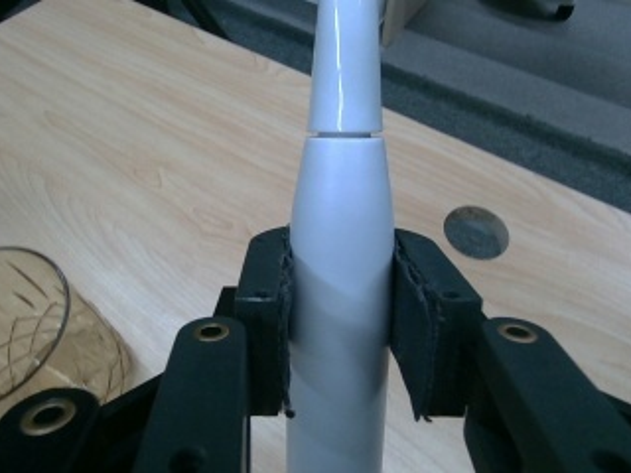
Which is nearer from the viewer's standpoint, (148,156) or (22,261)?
(22,261)

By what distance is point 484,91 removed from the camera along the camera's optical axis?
51.95 inches

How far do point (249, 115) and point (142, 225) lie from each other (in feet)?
0.475

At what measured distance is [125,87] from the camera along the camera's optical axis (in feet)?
1.356

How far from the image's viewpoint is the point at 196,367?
6.1 centimetres

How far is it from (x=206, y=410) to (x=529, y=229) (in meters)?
0.338

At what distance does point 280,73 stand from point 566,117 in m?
1.152

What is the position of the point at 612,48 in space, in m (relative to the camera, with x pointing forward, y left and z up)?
(1.452, -0.989, 0.629)

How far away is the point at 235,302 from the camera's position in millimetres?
74

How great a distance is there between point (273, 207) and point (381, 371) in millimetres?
255

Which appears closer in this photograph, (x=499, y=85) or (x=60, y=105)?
(x=60, y=105)

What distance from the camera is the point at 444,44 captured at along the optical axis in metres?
1.442

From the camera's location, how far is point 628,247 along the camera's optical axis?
33.2 cm

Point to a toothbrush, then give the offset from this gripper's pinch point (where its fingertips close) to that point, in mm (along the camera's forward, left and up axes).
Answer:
(338, 259), offset (-25, 0, 2)

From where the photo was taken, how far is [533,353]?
2.56 inches

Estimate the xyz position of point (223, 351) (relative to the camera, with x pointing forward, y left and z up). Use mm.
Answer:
(65, 14, -18)

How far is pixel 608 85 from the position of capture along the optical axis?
4.429 feet

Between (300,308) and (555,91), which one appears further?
(555,91)
